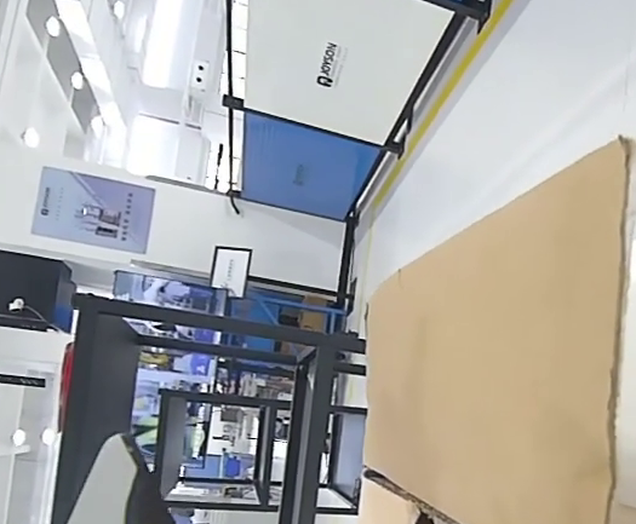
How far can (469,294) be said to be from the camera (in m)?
0.229

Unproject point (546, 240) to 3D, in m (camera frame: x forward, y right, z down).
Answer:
(0.172, 0.067, -0.006)

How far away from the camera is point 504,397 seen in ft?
0.612

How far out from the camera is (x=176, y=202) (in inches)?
147.01

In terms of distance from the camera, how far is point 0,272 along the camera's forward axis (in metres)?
3.664

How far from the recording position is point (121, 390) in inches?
39.39

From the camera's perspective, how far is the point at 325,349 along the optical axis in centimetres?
90.5

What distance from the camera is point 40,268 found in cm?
369.0

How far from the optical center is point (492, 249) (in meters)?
0.212

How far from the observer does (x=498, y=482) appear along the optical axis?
18.2 cm

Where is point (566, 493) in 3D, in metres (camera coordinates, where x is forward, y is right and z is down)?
(0.141, 0.064, 0.063)
